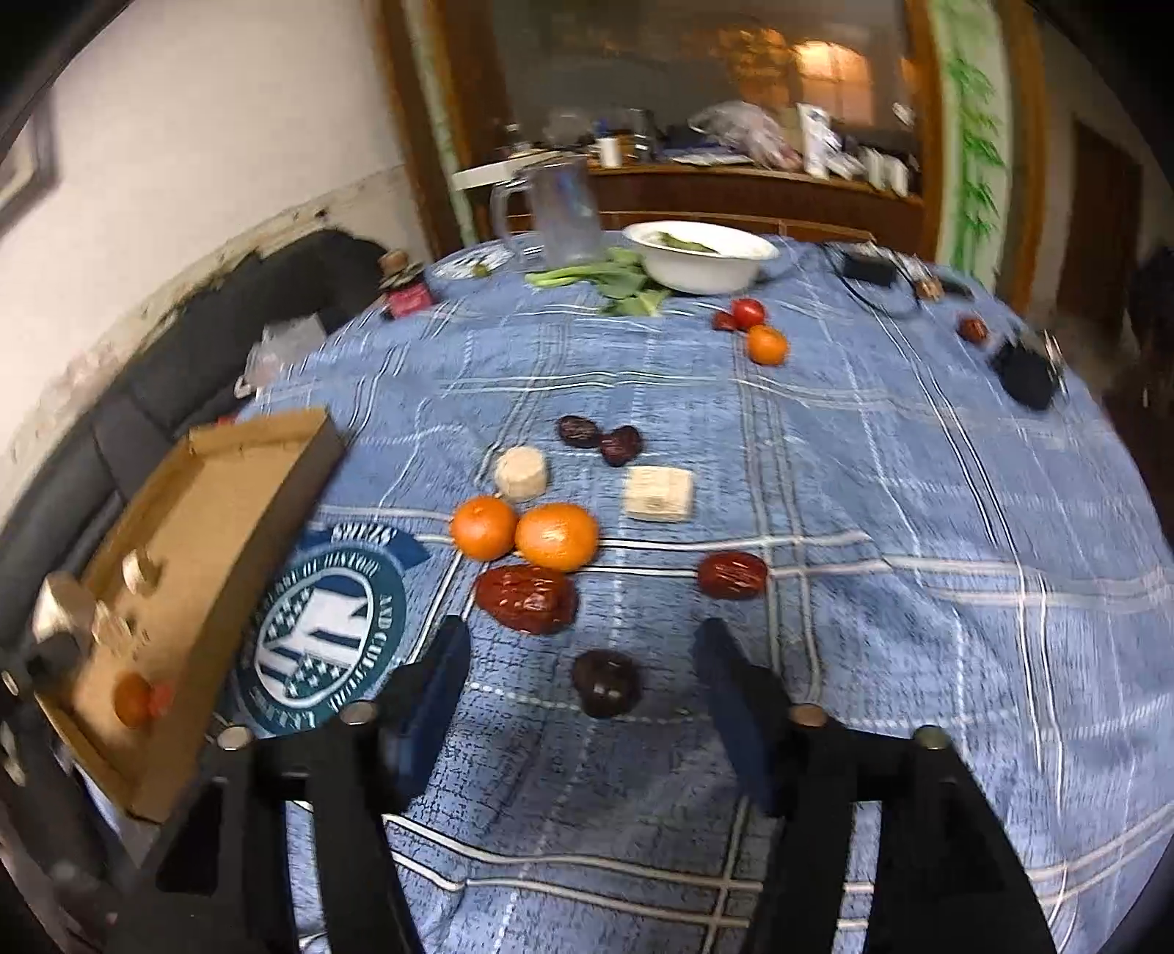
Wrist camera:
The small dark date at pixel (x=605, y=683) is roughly 26 mm across.
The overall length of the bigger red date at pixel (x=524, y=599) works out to 44 mm.
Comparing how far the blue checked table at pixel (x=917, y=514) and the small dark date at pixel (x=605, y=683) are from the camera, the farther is the blue checked table.
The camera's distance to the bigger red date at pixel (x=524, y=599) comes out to 177 mm.
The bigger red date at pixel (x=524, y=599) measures 28 mm across.
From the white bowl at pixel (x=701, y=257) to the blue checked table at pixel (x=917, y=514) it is 289 mm.
